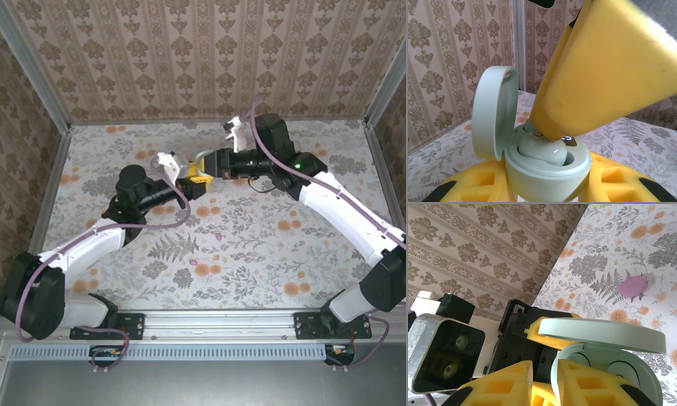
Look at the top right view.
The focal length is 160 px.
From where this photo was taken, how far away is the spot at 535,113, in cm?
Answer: The camera is 6.1cm from the spot at 535,113.
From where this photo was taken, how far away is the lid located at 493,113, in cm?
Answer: The camera is 5.2cm from the lid located at 493,113.
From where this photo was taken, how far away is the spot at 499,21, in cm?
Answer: The camera is 66.8cm from the spot at 499,21.
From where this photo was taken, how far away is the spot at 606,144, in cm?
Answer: The camera is 50.1cm from the spot at 606,144.
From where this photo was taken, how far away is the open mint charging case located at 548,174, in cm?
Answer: The camera is 5.7cm from the open mint charging case located at 548,174.
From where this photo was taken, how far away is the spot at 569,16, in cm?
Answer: The camera is 64.9cm from the spot at 569,16.
